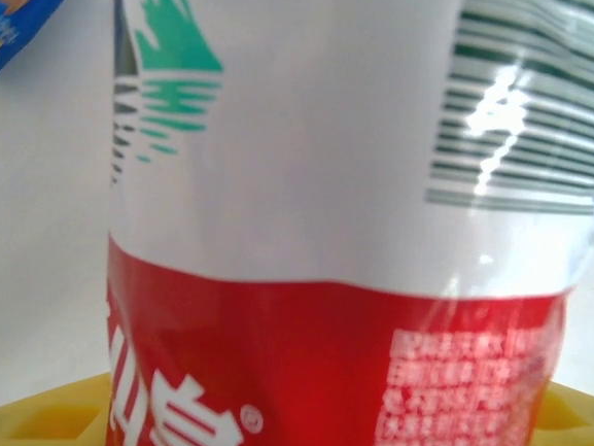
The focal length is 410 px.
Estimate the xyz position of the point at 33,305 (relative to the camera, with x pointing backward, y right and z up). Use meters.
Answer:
(-0.187, -0.124, -0.039)

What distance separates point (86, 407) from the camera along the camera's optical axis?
72mm

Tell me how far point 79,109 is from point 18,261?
0.264 ft

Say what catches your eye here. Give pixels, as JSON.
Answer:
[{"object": "red-and-white labelled bottle", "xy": [321, 287]}]

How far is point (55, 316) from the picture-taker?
187mm

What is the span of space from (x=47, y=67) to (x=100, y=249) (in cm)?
9.9

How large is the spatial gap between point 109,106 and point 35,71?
0.041 meters

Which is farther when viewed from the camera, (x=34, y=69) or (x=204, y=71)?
(x=34, y=69)

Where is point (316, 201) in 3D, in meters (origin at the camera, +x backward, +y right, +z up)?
(-0.042, 0.002, 0.002)

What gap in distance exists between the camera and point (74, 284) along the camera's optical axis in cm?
19.1

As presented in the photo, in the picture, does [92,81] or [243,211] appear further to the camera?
[92,81]

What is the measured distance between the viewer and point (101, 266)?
0.194 m

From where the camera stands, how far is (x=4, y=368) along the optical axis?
0.592ft

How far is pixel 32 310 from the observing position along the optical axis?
0.611ft

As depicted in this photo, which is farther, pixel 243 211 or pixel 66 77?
pixel 66 77

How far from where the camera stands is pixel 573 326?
0.227 meters

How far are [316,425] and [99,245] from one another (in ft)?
0.613

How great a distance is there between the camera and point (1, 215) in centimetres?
19.0
